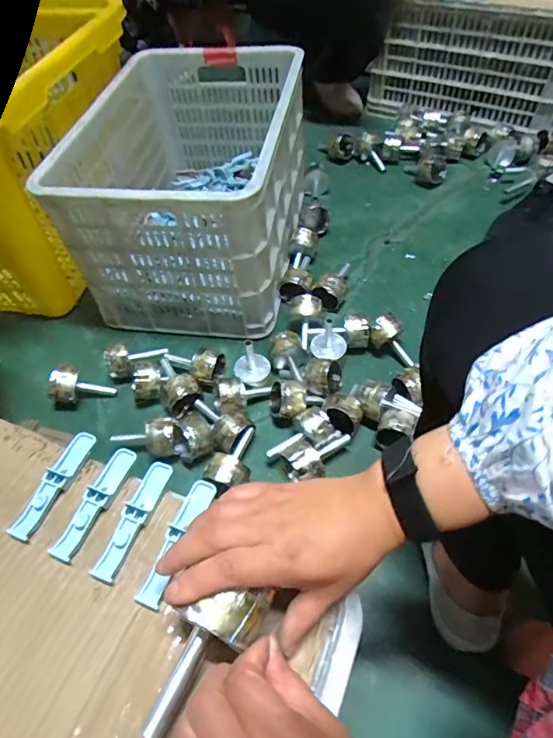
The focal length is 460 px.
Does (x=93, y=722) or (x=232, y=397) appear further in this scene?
(x=232, y=397)

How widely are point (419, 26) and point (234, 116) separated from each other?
1.879 feet

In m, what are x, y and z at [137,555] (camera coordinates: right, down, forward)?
(-0.111, 0.149, 0.367)

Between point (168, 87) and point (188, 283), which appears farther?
point (168, 87)

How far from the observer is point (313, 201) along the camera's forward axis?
3.553ft

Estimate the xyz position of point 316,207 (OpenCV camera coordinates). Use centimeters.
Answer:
(9.0, -36.1, 103.2)

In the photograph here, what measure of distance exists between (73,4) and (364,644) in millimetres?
1329

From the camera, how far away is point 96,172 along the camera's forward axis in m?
0.86

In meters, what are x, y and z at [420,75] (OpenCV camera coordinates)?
(0.395, -0.804, 1.264)

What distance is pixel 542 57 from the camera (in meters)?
1.11

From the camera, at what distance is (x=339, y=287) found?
2.850ft

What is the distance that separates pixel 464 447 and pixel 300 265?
2.476 feet

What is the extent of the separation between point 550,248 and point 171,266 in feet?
2.69

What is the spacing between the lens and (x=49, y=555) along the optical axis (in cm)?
36.4

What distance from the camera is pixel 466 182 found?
3.796ft

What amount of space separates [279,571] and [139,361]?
60.0 centimetres

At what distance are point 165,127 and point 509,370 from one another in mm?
1096

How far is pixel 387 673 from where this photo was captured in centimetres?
55.5

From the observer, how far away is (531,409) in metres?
0.26

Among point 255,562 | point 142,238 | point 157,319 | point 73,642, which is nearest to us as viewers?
point 255,562

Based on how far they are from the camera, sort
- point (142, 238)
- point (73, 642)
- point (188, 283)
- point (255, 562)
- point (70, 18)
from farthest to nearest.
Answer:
point (70, 18), point (188, 283), point (142, 238), point (73, 642), point (255, 562)

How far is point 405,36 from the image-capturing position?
1.22 meters

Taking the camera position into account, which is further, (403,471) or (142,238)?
(142,238)
